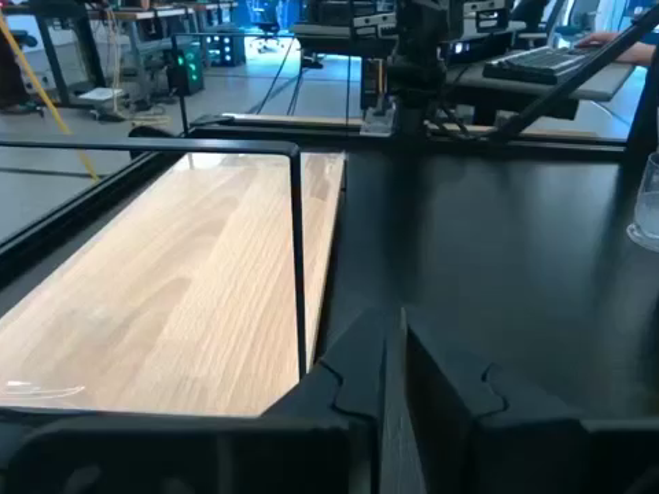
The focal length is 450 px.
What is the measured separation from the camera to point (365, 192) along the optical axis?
556 millimetres

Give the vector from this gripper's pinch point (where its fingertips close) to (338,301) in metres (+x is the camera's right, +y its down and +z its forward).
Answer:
(-0.008, 0.024, 0.253)

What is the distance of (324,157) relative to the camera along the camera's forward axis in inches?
23.17

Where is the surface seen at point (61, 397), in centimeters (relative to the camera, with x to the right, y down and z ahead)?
(-14.0, 7.8, 23.6)

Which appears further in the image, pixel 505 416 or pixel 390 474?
pixel 390 474

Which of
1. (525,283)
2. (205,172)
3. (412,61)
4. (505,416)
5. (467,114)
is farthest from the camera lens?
(467,114)

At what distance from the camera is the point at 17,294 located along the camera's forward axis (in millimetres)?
389

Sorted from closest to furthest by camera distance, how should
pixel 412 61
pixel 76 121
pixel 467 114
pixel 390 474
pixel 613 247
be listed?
pixel 390 474
pixel 613 247
pixel 412 61
pixel 467 114
pixel 76 121

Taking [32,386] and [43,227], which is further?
[43,227]

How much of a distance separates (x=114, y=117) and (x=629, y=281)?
4.035 metres

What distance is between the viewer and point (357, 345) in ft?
0.266

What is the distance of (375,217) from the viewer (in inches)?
19.61

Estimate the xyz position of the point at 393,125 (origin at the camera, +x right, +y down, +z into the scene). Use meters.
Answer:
(0.108, -0.203, 0.740)

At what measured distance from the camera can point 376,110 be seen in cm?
80.2

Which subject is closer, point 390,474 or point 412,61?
point 390,474

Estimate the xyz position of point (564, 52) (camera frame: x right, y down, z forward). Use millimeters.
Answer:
(587, -484, 1072)

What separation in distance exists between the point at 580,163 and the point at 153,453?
0.751 m

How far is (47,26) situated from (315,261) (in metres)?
4.366

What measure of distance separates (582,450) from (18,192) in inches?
123.52

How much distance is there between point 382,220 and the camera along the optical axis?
19.34 inches

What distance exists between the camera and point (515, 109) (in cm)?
93.1

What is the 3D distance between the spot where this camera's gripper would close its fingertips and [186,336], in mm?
194

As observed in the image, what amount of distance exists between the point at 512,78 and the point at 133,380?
93.4cm

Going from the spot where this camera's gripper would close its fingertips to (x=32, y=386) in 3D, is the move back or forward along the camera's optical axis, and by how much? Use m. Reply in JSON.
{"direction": "forward", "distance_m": 0.134}

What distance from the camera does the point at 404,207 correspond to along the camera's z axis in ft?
1.705

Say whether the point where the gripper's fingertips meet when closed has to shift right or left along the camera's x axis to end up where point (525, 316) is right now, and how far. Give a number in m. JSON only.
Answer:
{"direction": "right", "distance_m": 0.136}

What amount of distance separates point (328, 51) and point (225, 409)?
3.543 ft
